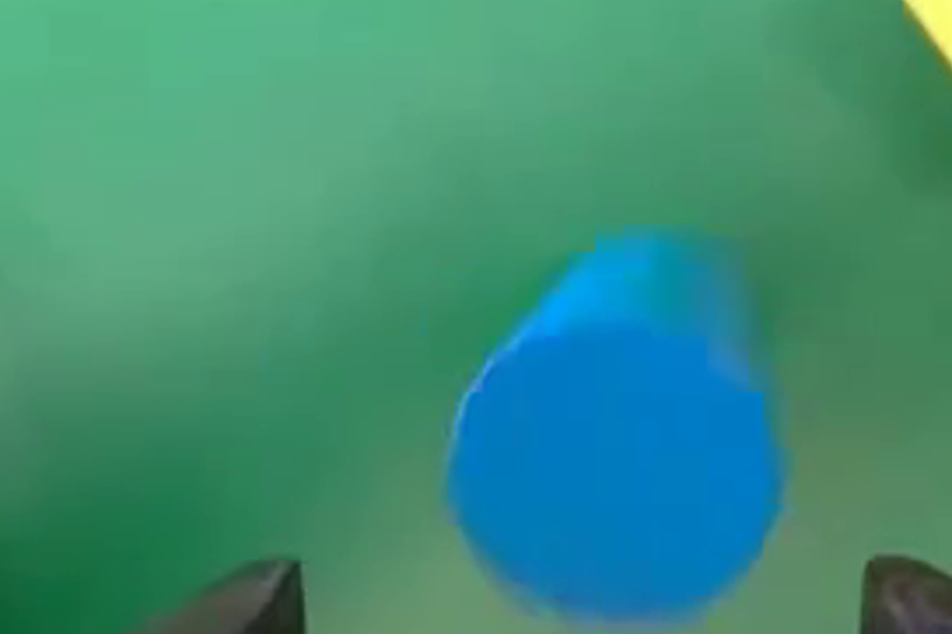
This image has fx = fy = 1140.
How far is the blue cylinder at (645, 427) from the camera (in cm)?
9.4
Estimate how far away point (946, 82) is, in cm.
14.1
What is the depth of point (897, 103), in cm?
14.3
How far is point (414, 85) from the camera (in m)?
0.153
